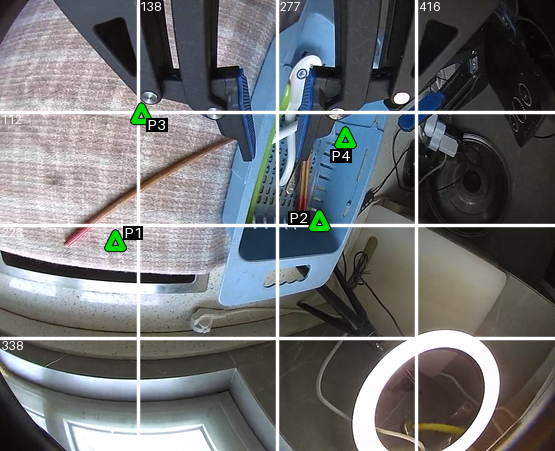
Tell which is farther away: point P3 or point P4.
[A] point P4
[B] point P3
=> [A]
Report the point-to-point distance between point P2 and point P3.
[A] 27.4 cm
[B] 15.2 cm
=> [A]
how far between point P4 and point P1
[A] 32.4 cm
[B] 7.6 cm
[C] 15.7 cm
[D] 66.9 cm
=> [A]
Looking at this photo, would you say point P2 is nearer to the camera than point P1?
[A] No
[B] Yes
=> [A]
